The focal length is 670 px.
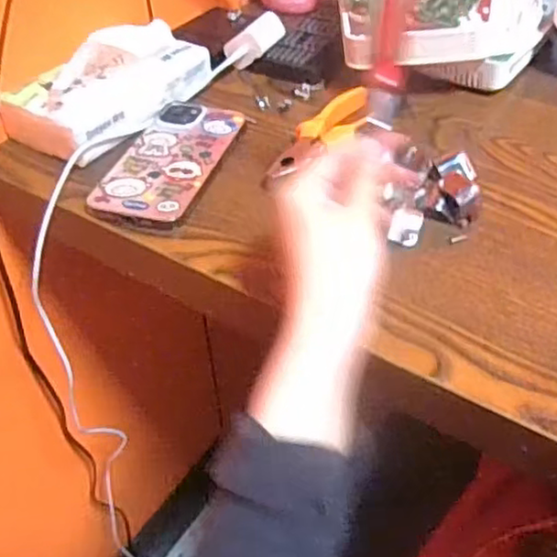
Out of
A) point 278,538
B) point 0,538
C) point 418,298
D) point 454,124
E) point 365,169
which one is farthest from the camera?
point 0,538

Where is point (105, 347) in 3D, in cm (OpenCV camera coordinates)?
(-17.2, 6.9, 67.9)

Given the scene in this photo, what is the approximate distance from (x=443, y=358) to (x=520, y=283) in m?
0.081

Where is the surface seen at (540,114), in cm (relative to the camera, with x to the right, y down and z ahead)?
(21.8, -13.7, 54.2)

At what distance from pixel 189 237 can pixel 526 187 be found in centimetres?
24.1

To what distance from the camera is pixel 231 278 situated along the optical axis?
414 millimetres

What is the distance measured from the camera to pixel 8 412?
0.653 metres

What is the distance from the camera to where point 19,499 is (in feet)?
2.255

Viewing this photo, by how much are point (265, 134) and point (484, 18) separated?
0.636 feet

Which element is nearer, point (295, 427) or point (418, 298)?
point (295, 427)

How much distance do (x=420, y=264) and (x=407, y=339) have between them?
0.208 feet

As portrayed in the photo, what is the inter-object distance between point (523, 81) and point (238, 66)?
256 millimetres

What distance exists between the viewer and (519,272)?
410 mm

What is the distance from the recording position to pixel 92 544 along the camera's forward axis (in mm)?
807

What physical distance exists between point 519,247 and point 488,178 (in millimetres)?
72

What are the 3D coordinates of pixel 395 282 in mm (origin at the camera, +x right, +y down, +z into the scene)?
(72, 2, 405)

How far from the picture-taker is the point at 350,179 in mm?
349

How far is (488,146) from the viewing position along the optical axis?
0.510 meters

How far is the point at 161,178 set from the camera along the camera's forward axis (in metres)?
0.474

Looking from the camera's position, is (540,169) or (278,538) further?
(540,169)

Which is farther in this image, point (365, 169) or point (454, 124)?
point (454, 124)

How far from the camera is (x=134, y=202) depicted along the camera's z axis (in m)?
0.457

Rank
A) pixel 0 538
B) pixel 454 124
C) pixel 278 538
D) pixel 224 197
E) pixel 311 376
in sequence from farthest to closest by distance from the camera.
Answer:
pixel 0 538 > pixel 454 124 > pixel 224 197 > pixel 311 376 > pixel 278 538
